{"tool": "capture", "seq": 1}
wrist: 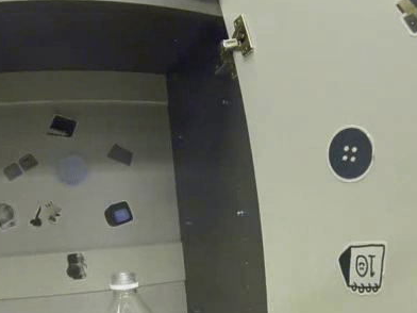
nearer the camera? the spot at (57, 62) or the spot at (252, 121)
Should be the spot at (252, 121).
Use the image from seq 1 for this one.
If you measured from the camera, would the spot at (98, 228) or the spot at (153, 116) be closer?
The nearer one is the spot at (98, 228).
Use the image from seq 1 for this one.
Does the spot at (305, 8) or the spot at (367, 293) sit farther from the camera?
The spot at (305, 8) is the more distant one.
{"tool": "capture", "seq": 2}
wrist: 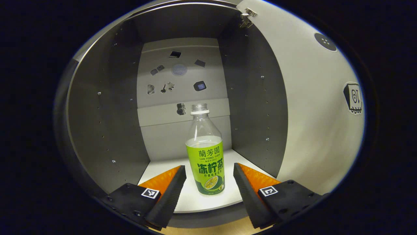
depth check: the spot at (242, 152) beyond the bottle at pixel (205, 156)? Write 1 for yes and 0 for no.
1
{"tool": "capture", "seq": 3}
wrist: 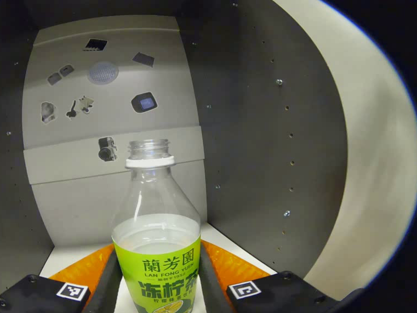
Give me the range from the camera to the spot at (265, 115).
Somewhere near 20.3 cm.
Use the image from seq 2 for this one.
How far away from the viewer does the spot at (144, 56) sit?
31.2 cm.
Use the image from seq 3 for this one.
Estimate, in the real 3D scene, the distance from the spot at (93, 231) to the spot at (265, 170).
It's about 33.5 cm.
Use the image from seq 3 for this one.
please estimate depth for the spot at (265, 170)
21.8 cm or so.
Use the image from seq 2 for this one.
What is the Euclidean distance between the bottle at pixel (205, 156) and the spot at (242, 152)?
It's about 25.1 cm.
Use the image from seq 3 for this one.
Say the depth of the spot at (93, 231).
26.3 cm or so.
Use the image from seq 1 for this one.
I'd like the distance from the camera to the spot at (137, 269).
Estimated at 53.4 cm.
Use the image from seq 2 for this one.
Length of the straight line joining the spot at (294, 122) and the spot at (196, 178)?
They're about 20.7 cm apart.
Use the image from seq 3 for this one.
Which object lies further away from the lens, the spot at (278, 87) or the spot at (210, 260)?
The spot at (278, 87), it's more distant.
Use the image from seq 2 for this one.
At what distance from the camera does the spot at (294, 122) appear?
Somewhere near 13.0 cm.
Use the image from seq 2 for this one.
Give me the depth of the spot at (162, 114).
Depth: 35.9 cm.
